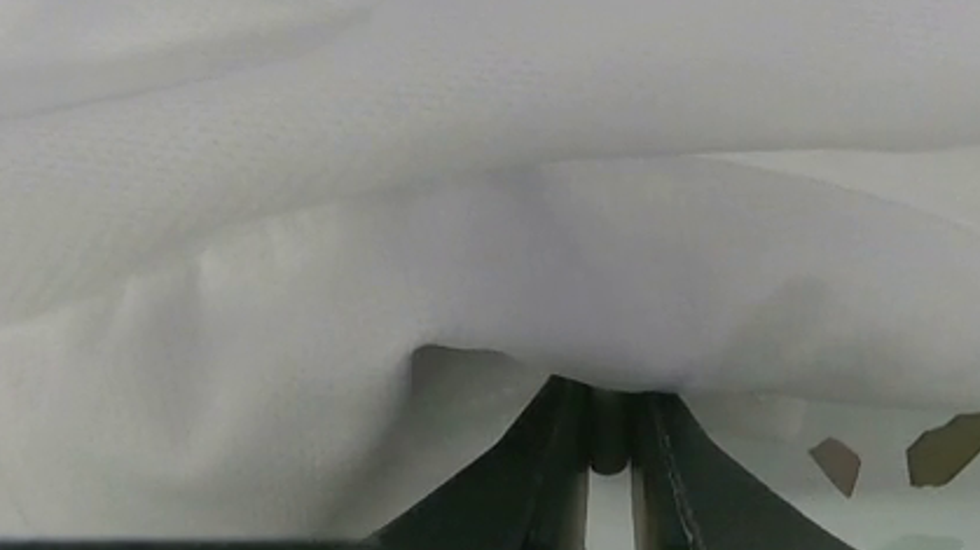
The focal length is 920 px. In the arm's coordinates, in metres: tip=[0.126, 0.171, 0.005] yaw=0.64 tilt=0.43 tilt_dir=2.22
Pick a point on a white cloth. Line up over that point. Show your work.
White cloth: at (808, 50)
Going straight down, the gripper lands at: (606, 391)
Error right in the image: about 0.028 m
Error up in the image: about 0.054 m
Image right, in the arm's axes = (cos(yaw), sin(yaw)) = (cos(0.64), sin(0.64)) = (0.802, 0.597)
Image up, in the arm's axes = (-sin(yaw), cos(yaw)) = (-0.597, 0.802)
Move = error right * image right + error up * image up = 0.028 * (0.802, 0.597) + 0.054 * (-0.597, 0.802) = (-0.010, 0.060) m
New position = tip + move = (0.126, 0.171) + (-0.010, 0.060) = (0.116, 0.231) m
Length of the move = sqrt((-0.010)^2 + 0.060^2) = 0.061 m
Lined up to begin with (within 0.02 m)? 0.061 >= 0.02, so no
